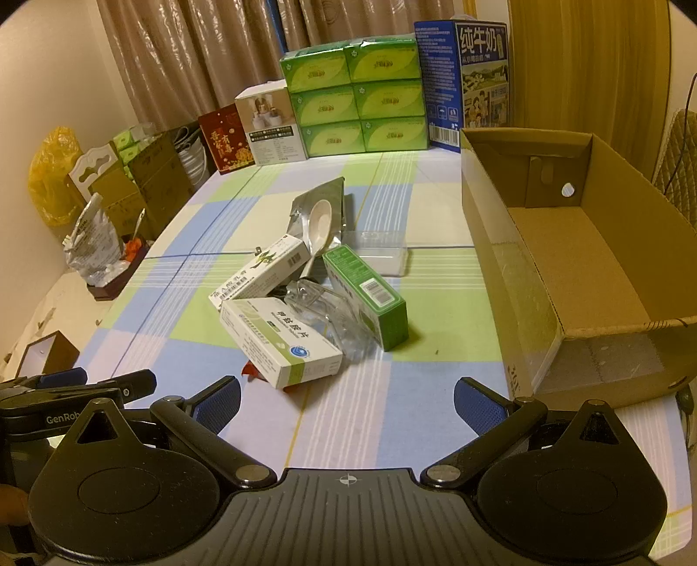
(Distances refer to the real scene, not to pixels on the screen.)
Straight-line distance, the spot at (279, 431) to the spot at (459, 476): 25.7 cm.
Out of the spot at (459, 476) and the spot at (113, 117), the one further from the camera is the spot at (113, 117).
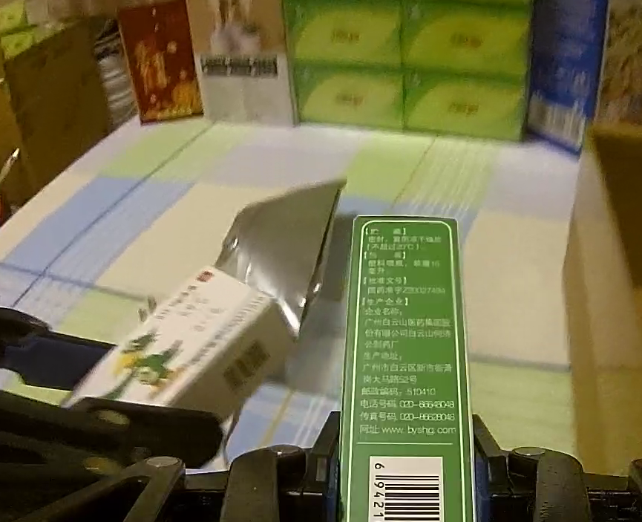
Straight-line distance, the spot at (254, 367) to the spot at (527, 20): 46.6 cm.
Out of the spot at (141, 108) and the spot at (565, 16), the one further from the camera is the spot at (141, 108).
